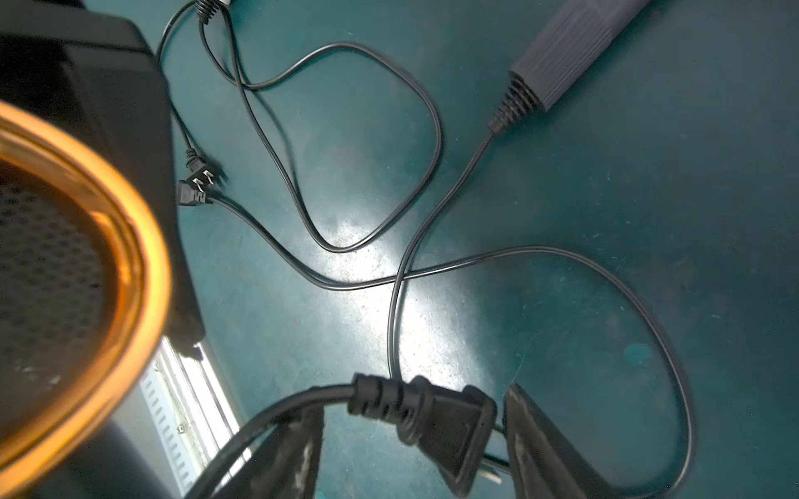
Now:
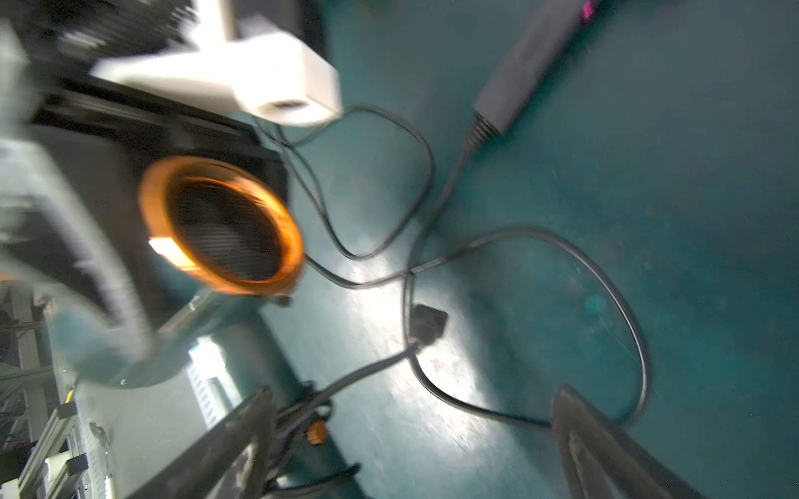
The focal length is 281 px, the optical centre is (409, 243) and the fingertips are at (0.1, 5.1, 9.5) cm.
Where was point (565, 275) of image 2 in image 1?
[604, 311]
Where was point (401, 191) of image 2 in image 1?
[398, 170]
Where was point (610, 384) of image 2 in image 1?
[642, 450]
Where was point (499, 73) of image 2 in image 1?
[562, 18]
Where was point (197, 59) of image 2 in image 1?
out of view
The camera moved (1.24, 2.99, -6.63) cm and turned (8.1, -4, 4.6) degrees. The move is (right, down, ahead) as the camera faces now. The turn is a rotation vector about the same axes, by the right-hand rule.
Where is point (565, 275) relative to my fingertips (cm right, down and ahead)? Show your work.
Same point in image 1: (604, 311)
Lens distortion: small
Without the rotation = (604, 311) rotated by (-8.1, 4, -4.6) degrees = (651, 341)
Disparity in x = 651 − 565 = 86 px
Pixels from centre = 651 − 409 = 242 px
Depth = (focal length × move right − pixels from centre × move ahead) ÷ disparity = (281 × 1.24 − 242 × (-6.63)) ÷ 86 = (348.44 − (-1604.46)) ÷ 86 = 1952.9 ÷ 86 = 22.7 cm
Right of the camera ≈ 12.6 cm
Down from the camera ≈ 2.4 cm
Offset = (right, down, depth) − fingertips = (12.6, 2.4, 22.7) − (0.1, 5.1, 9.5) = (12.5, -2.7, 13.2) cm
Is that point where the fingertips would close? no
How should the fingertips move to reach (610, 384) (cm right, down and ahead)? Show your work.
Same point in image 1: (642, 450)
Lens distortion: small
Without the rotation = (642, 450) rotated by (-8.1, 4, -4.6) degrees = (733, 512)
Disparity in y = 512 − 384 = 128 px
Pixels from centre = 512 − 243 = 269 px
Depth = (focal length × move down − pixels from centre × move ahead) ÷ disparity = (281 × 2.99 − 269 × (-6.63)) ÷ 128 = (840.19 − (-1783.47)) ÷ 128 = 2623.66 ÷ 128 = 20.5 cm
Right of the camera ≈ 14.7 cm
Down from the camera ≈ 9.6 cm
Offset = (right, down, depth) − fingertips = (14.7, 9.6, 20.5) − (0.1, 5.1, 9.5) = (14.6, 4.5, 11.0) cm
Is that point where the fingertips would close? no
